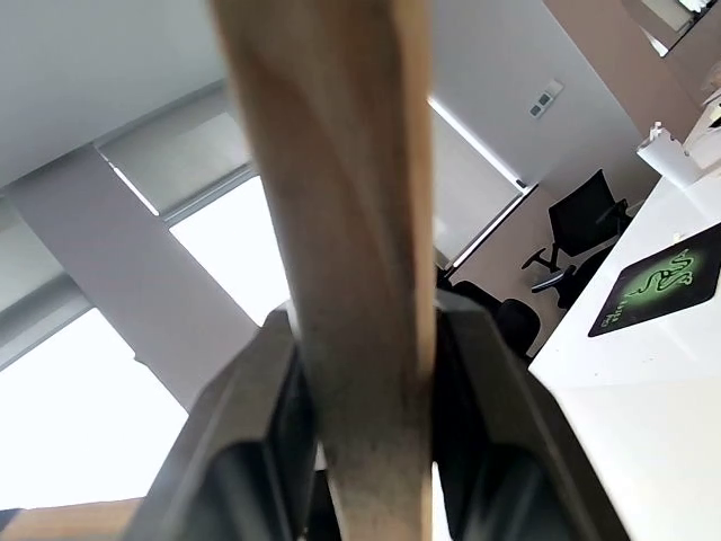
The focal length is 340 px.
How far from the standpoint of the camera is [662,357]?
51.8cm

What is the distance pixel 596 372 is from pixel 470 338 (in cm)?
68.5

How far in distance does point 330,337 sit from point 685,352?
0.639 meters

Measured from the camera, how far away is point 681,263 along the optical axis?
67.7 centimetres

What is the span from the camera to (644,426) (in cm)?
44.4

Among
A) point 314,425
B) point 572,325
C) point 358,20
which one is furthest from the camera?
point 572,325

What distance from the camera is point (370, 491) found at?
78 mm

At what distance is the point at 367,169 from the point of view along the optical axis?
52 millimetres

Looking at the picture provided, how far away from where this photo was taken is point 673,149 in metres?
0.915

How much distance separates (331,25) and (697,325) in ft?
2.281

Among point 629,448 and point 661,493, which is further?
point 629,448

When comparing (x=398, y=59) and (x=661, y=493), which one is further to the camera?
(x=661, y=493)

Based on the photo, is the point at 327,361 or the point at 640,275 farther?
the point at 640,275

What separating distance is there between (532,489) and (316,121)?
6.5cm

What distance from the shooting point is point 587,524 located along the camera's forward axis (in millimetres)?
45

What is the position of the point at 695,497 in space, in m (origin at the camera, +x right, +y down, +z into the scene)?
(0.321, 0.206, 0.326)

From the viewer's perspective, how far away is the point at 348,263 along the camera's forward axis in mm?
57

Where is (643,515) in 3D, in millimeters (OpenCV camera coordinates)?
(289, 240, 353)

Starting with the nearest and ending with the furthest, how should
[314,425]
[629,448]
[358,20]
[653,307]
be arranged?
[358,20]
[314,425]
[629,448]
[653,307]

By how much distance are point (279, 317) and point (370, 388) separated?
2.6 centimetres

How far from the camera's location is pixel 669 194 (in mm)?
1002

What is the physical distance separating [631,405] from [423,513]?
56.2cm

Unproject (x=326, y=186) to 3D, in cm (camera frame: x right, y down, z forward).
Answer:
(-0.6, -1.6, 5.3)
